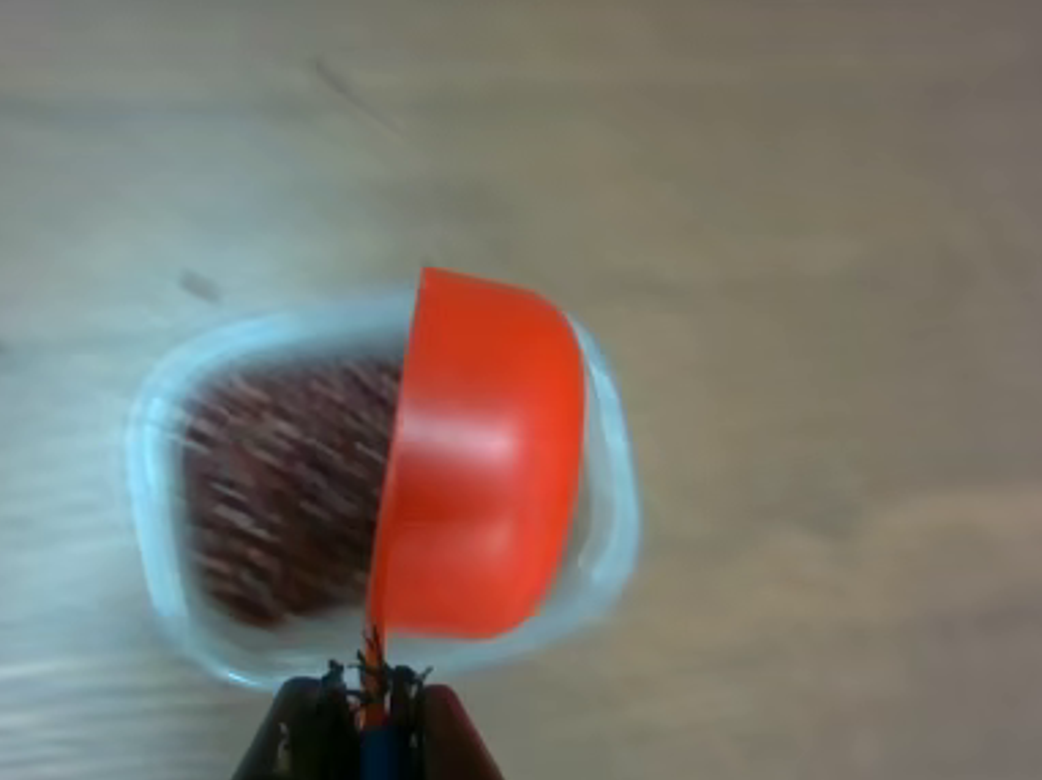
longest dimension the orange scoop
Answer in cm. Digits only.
5.4

